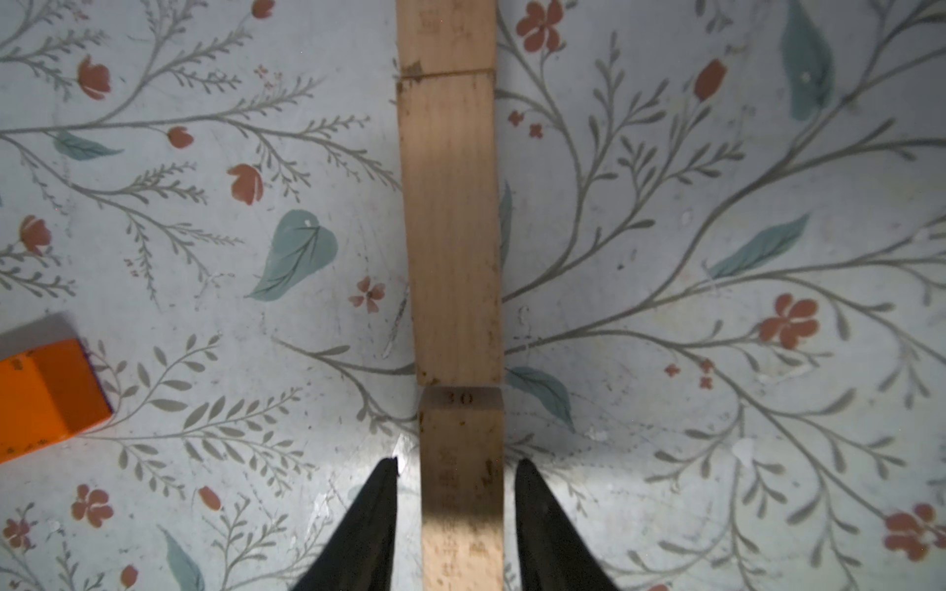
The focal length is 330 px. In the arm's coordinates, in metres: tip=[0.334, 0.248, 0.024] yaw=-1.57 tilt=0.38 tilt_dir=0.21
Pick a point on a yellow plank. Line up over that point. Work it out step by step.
Yellow plank: pixel (445, 29)
Where the gripper would land: (460, 479)
Offset right in the picture ≈ -0.004 m
Offset up in the picture ≈ 0.109 m
Picture right, in the arm's axes = (cos(yaw), sin(yaw)) = (cos(-1.57), sin(-1.57)) = (0.001, -1.000)
Picture up, in the arm's axes = (-sin(yaw), cos(yaw)) = (1.000, 0.001)
Move = offset right × picture right + offset up × picture up = -0.004 × (0.001, -1.000) + 0.109 × (1.000, 0.001) = (0.109, 0.004) m
New position = tip + move = (0.334, 0.248) + (0.109, 0.004) = (0.443, 0.252) m
Length of the move = √(0.109² + 0.004²) = 0.109 m
Lined up before moving (within 0.02 m)? 0.109 ≥ 0.02, so no
